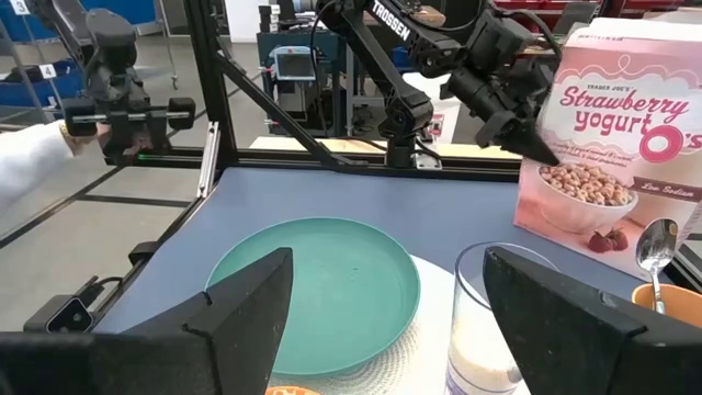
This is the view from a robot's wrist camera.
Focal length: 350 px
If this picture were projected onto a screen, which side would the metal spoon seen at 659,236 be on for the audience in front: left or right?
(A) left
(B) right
(B)
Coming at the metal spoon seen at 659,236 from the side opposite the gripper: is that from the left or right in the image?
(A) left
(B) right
(B)
